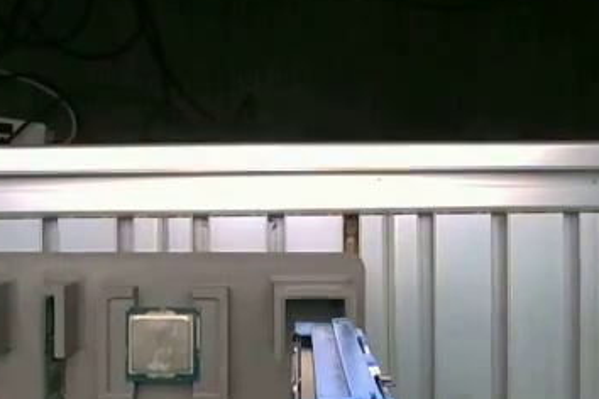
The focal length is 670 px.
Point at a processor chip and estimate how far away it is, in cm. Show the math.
Location: (163, 349)
Edges: (162, 310), (162, 381)
Size in pixels = 381 - 310 = 71 px
Actual size ≈ 3.6 cm
Depth = focal length · actual size / size in pixels = 670 · 3.6 / 71 = 34.0 cm
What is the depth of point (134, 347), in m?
0.334
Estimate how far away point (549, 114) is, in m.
1.211
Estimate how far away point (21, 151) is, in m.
0.352
